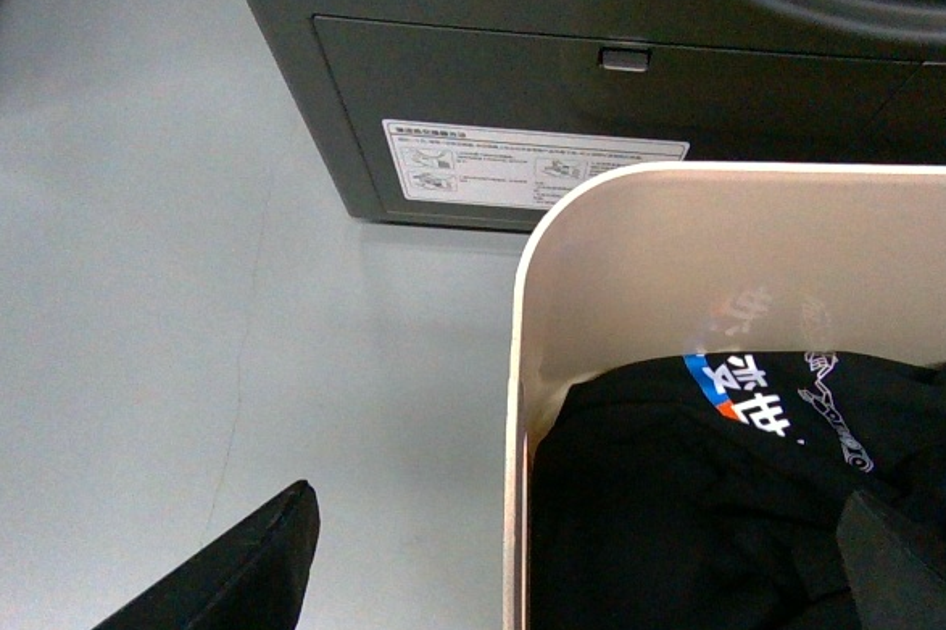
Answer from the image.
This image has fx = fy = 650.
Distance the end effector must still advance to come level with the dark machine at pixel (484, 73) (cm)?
22.5
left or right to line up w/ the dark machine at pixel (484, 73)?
left
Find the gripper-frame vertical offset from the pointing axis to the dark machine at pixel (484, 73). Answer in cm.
up: 4.7
